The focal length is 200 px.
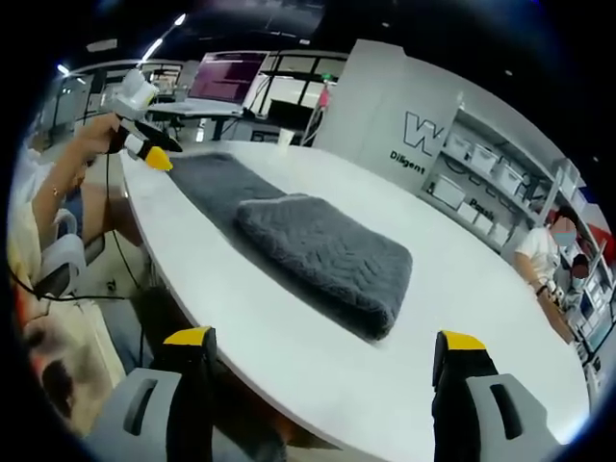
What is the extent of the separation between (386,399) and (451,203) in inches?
97.80

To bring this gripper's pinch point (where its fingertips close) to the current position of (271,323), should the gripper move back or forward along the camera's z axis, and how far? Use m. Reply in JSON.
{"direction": "forward", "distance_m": 0.035}

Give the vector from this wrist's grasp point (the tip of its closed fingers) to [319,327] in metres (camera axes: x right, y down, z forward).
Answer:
(-0.011, 0.026, 0.048)

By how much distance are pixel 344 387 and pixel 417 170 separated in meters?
2.855

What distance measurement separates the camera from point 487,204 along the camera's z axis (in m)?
2.029

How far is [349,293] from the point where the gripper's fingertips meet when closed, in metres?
0.061

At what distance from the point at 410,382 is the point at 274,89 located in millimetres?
4808

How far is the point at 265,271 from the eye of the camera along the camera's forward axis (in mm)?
212

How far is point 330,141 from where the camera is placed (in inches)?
110.06

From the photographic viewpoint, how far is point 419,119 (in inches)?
85.45

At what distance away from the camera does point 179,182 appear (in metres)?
0.297

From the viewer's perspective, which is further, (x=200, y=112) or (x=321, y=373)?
(x=200, y=112)

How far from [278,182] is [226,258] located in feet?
0.966

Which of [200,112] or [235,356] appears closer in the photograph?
[235,356]

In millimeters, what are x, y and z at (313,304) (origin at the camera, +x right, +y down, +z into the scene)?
(-5, 66, 197)

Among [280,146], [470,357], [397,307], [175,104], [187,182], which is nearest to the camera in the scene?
[470,357]

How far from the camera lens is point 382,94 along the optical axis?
2.229 m

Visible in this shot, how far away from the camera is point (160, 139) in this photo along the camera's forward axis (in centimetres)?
27.3

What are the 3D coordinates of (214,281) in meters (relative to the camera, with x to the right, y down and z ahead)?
(-0.101, 0.041, 0.175)

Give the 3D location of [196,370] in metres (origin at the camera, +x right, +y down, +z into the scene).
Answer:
(-0.051, 0.054, 0.060)

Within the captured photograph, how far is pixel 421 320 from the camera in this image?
8.86 inches

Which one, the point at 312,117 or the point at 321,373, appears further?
the point at 312,117

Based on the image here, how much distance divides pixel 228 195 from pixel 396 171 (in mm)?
2735

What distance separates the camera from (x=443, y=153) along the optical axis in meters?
2.162

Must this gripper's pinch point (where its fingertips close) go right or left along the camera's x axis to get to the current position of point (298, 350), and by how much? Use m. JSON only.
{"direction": "left", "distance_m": 0.028}

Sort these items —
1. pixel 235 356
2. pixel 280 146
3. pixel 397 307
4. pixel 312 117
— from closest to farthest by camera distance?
pixel 235 356 → pixel 397 307 → pixel 280 146 → pixel 312 117

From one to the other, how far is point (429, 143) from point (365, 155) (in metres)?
0.949
